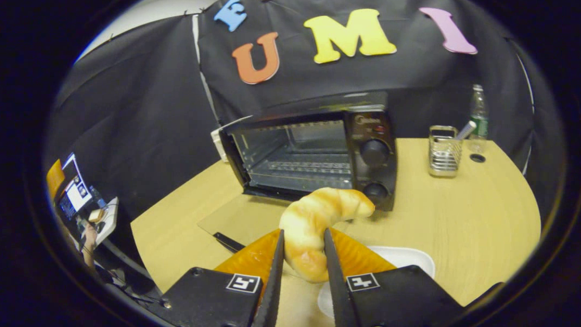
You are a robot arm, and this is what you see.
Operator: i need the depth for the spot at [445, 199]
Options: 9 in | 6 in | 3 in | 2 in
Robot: 9 in
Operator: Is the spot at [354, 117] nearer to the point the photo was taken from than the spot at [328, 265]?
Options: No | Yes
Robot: No
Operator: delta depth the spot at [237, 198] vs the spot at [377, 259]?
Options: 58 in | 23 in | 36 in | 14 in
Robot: 14 in
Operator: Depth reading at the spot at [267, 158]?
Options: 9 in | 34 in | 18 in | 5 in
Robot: 18 in
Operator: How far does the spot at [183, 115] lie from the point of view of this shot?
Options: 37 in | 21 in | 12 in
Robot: 37 in
